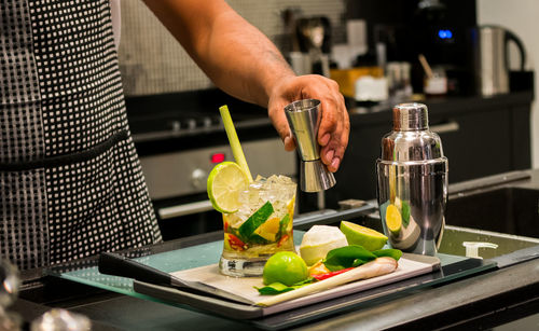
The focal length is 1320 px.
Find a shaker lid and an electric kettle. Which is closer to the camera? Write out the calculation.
Shaker lid: at (411, 136), depth ≈ 168.3 cm
Electric kettle: at (494, 58), depth ≈ 434.2 cm
Compare the depths: 168.3 < 434.2
Closer: shaker lid
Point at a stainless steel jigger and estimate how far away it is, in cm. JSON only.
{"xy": [308, 145], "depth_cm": 170.2}
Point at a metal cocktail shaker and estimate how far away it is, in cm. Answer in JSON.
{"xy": [412, 182], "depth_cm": 168.3}
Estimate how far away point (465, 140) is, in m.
4.143
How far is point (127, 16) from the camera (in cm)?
400.7
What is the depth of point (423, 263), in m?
1.587
